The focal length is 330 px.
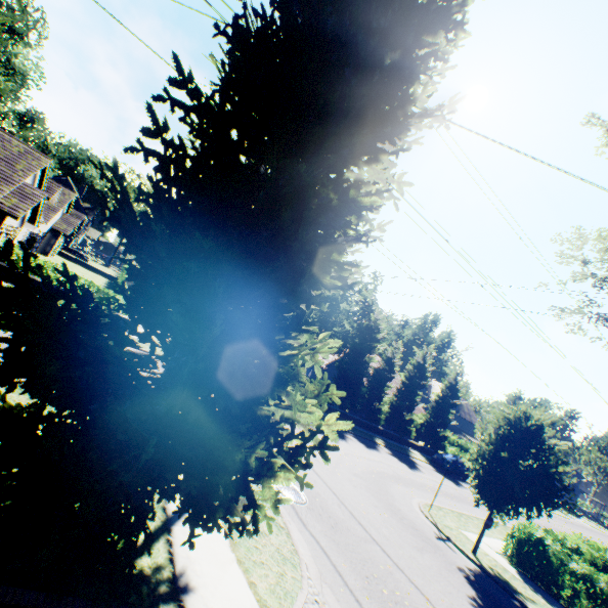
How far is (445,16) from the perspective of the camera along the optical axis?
469cm

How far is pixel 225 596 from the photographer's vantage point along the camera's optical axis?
198 inches

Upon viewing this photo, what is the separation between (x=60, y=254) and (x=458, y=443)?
64.0 meters

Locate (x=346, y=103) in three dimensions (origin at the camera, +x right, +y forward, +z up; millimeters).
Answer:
(686, 5420, 3256)

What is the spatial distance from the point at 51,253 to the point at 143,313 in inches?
1643

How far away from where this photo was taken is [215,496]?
12.3 feet

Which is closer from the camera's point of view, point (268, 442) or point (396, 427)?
point (268, 442)

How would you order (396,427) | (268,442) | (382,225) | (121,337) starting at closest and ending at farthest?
(121,337)
(268,442)
(382,225)
(396,427)

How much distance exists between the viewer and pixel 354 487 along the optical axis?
13.4 metres

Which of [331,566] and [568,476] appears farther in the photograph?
[568,476]

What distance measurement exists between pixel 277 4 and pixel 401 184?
11.0 ft

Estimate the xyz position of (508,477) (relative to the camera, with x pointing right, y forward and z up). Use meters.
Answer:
(7.71, 12.41, -6.57)

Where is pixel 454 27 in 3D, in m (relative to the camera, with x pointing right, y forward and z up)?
(2.51, 5.60, 4.60)

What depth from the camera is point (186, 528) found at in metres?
6.03

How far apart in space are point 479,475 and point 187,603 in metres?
13.1

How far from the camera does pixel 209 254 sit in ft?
13.5

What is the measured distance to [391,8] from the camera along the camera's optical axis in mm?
4322

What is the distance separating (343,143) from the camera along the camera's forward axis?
14.8 feet

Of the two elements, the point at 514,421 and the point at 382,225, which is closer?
the point at 382,225

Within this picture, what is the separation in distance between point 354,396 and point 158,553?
86.9 feet

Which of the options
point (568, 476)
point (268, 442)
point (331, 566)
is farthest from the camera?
point (568, 476)

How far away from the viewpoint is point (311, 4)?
170 inches

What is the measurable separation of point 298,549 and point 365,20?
958 cm
